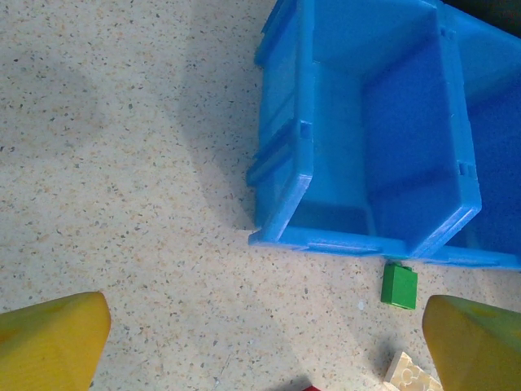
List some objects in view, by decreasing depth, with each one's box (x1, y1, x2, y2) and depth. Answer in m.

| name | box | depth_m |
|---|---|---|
| blue plastic bin | [247, 0, 521, 268] | 0.331 |
| green toy brick | [381, 264, 418, 310] | 0.320 |

